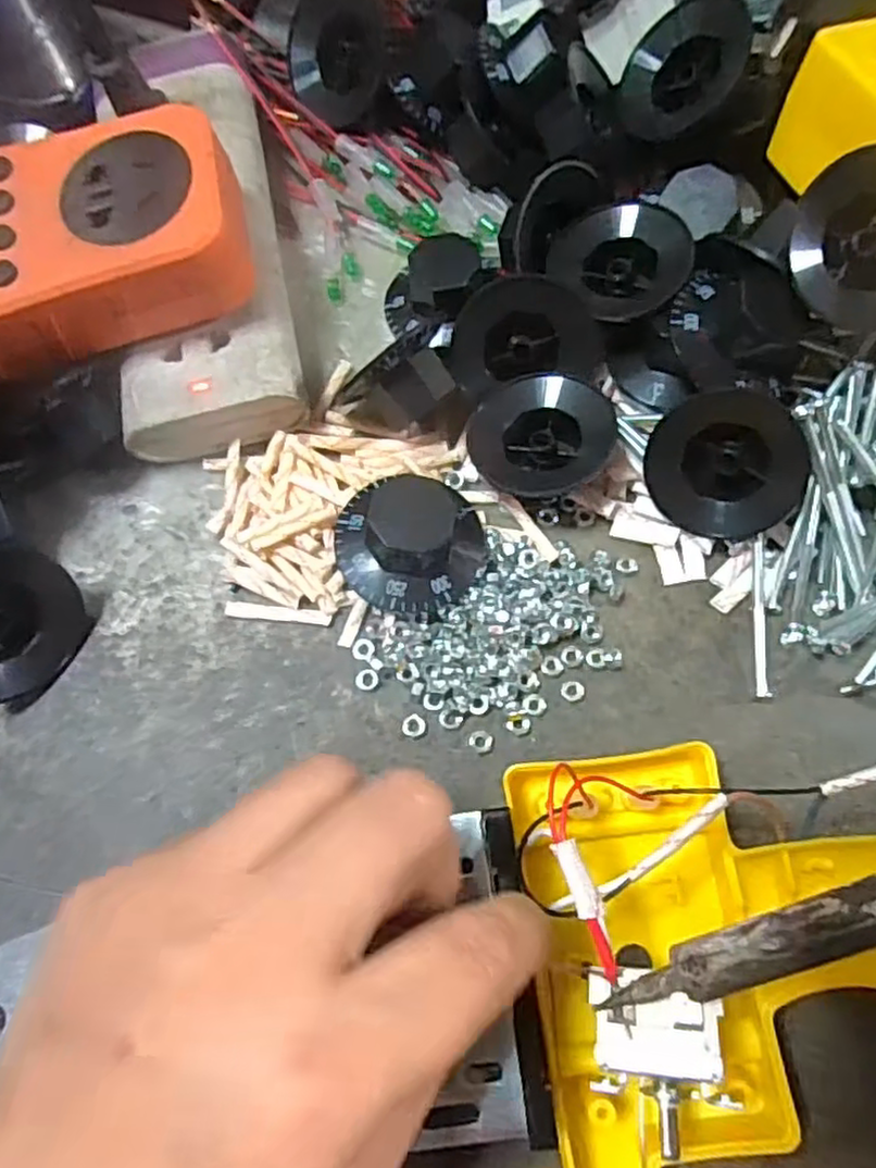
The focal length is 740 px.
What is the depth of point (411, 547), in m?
0.221
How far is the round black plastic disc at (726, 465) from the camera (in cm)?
24.1
